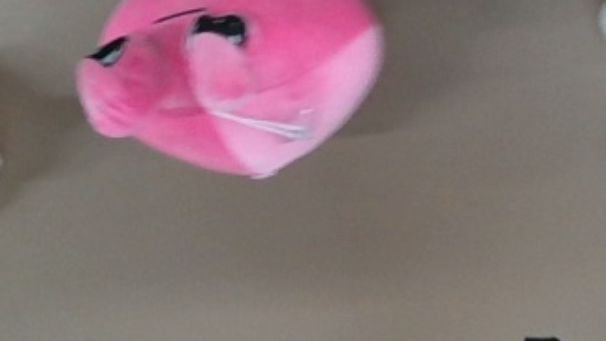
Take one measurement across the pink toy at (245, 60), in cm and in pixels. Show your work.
Real size ≈ 16.8 cm
Opposite edges: (112, 18), (362, 98)
Apparent size = sqrt((362 - 112)^2 + (98 - 18)^2) = 262 px
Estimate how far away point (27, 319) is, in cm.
69.8
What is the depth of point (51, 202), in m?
0.647
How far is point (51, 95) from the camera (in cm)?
61.1
